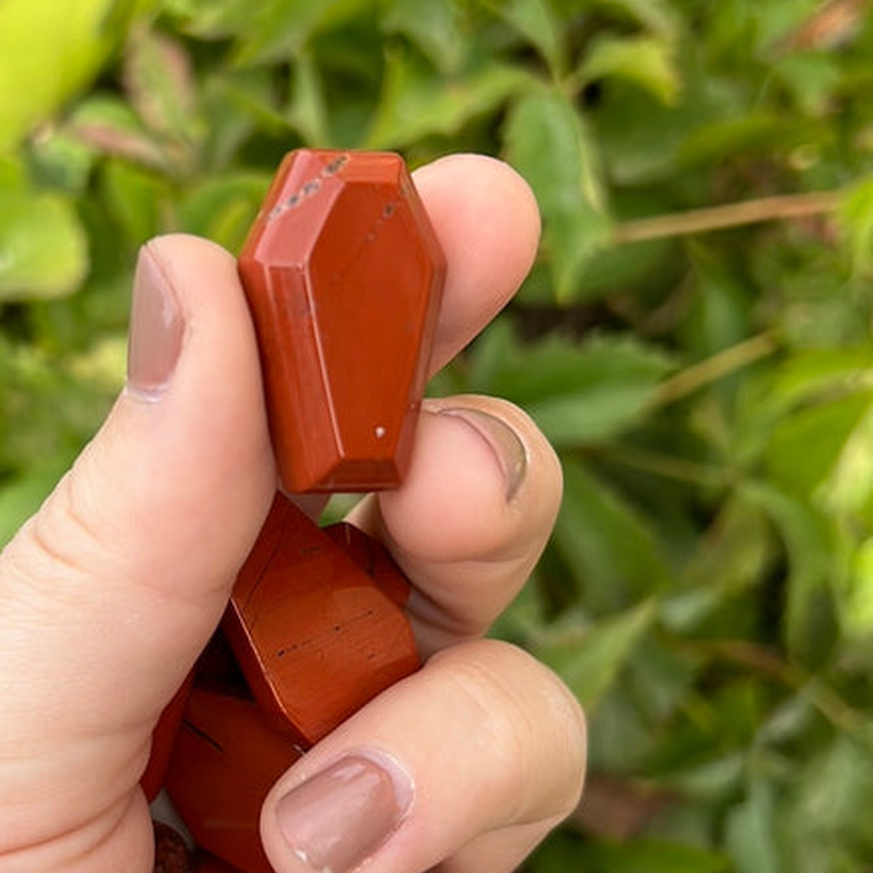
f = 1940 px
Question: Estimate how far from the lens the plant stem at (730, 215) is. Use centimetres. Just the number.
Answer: 33.0

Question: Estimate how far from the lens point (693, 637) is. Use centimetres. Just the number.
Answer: 33.4

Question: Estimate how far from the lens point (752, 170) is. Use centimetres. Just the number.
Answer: 34.2

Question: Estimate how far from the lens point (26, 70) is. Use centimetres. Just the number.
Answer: 31.9

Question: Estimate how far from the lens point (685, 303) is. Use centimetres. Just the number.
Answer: 34.4

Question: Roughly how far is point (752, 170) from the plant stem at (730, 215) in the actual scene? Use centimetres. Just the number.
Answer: 1.6

